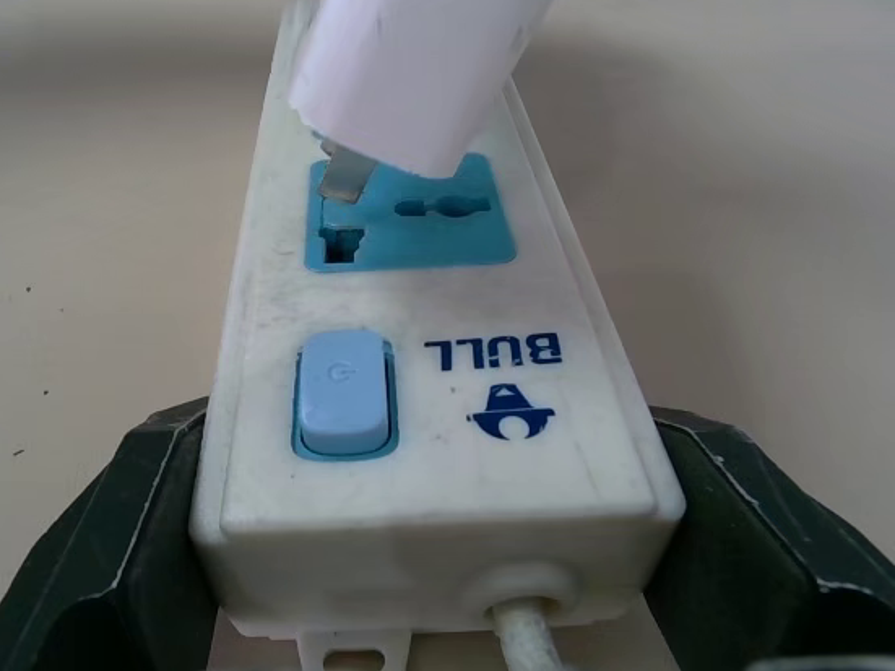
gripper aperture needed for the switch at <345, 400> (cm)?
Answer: A gripper closing on the switch at <345, 400> needs an opening of about 1.1 cm.
